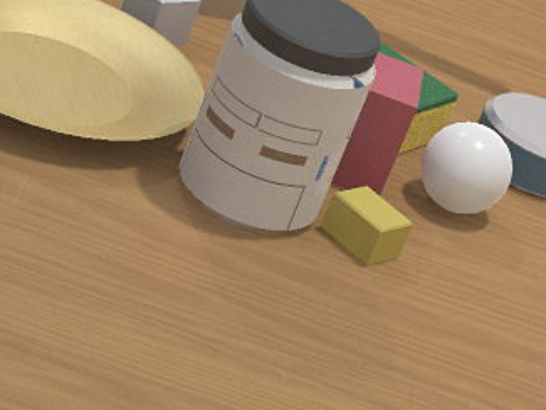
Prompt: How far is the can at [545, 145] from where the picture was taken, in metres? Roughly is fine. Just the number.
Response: 1.3

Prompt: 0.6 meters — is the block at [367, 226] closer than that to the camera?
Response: Nope

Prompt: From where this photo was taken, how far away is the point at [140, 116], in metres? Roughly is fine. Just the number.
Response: 1.2

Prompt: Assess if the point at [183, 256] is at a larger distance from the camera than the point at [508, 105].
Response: Nope

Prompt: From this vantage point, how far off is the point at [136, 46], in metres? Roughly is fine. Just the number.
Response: 1.3

